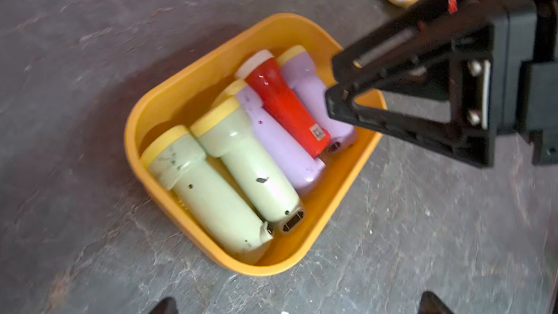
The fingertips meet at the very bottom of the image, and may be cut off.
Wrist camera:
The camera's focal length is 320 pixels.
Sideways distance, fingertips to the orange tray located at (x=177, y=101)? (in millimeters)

left: 103 millimeters

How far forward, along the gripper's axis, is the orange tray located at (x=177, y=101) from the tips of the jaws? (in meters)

~0.190 meters

